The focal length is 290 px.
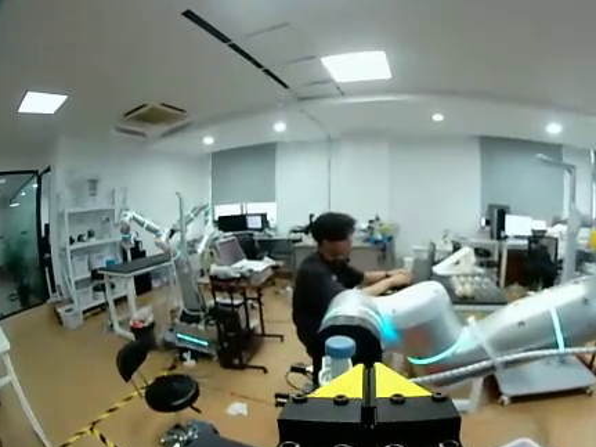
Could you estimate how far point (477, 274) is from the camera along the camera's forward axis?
1651 mm

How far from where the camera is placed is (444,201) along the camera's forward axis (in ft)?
14.72

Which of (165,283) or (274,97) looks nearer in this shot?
(274,97)

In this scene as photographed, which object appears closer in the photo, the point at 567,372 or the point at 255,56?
the point at 567,372

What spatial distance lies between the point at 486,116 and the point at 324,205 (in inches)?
122.04

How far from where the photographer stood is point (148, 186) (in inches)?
189.11

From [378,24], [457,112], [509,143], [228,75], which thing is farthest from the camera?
[509,143]

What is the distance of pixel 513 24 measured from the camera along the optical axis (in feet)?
4.36

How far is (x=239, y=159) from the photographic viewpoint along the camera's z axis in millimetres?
5941

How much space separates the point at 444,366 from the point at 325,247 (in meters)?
1.27

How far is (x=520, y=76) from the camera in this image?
205.0 cm

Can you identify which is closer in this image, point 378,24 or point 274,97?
point 378,24

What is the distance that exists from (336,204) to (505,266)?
3.04m

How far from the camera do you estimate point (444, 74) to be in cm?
247.4

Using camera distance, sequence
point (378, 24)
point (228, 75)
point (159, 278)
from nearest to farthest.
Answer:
point (378, 24), point (228, 75), point (159, 278)

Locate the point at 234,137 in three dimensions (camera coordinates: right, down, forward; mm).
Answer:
(-1174, -1516, 5010)

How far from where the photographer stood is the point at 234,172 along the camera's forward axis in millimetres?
6010

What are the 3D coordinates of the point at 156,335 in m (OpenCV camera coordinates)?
(-1.493, 1.053, 2.596)

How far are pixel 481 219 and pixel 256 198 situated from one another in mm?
4211

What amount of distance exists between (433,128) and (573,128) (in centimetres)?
225.2

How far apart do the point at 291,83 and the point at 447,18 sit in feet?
6.10

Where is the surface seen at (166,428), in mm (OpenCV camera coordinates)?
(-913, 1197, 1377)

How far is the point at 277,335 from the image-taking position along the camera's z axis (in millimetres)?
2674
